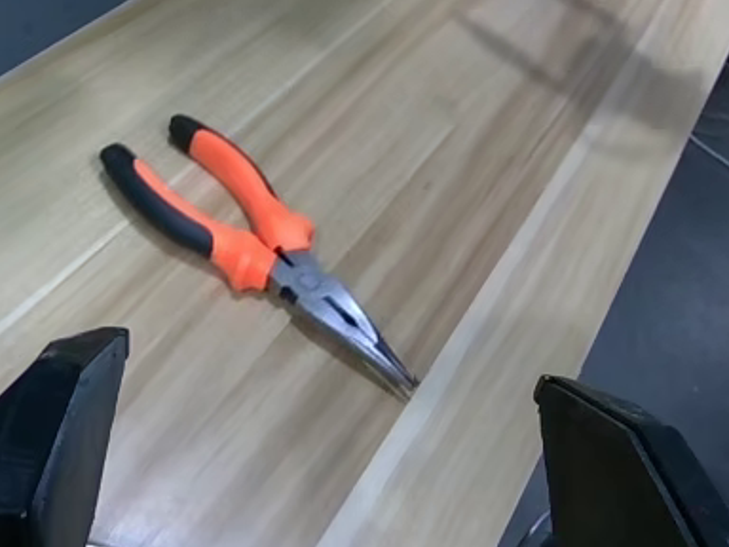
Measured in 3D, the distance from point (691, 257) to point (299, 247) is 1.191 m.
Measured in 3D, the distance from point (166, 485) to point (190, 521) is 0.015 m.
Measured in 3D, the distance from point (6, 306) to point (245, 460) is 0.111 m.
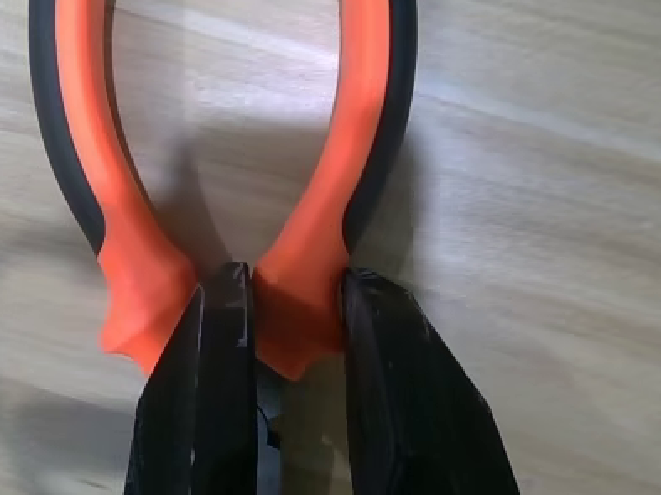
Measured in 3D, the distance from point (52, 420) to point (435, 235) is 0.087 m.
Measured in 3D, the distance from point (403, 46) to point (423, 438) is 0.067 m.
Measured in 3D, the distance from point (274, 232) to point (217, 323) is 0.037 m.
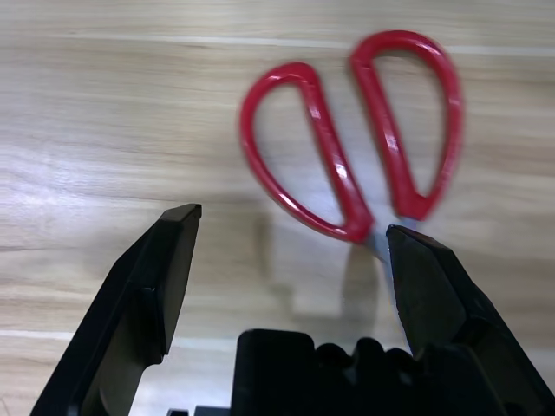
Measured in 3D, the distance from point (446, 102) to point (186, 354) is 0.158 m.
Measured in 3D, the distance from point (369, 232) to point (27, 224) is 0.154 m.
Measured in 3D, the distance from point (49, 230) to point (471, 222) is 0.187 m.
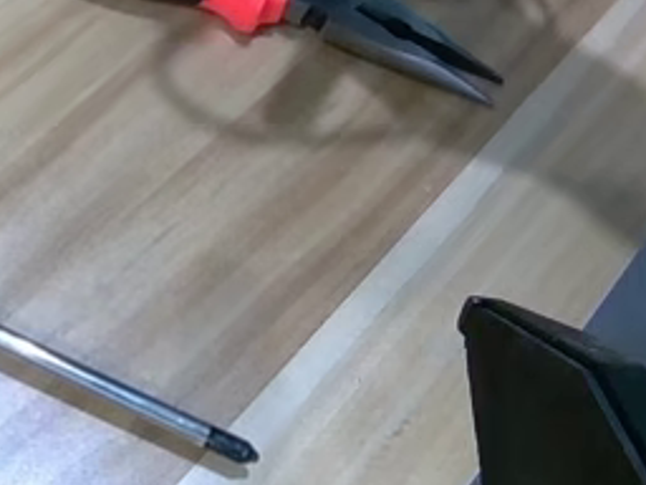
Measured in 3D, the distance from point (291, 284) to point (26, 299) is 0.068 m.
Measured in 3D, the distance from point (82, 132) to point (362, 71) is 0.087 m.
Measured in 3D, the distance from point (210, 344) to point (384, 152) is 0.080 m.
